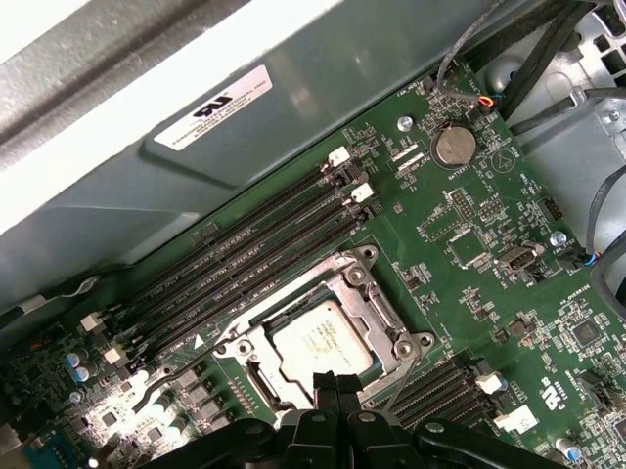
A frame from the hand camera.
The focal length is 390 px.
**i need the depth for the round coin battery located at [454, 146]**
About 19.5 centimeters from the camera.

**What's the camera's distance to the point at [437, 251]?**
About 20.4 centimeters from the camera.

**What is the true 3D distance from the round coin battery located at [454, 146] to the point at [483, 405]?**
Roughly 13.6 centimeters.

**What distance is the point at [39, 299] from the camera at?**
Estimated at 16.7 centimeters.

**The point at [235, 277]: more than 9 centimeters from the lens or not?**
Yes.

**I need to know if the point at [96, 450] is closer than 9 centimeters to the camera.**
No.

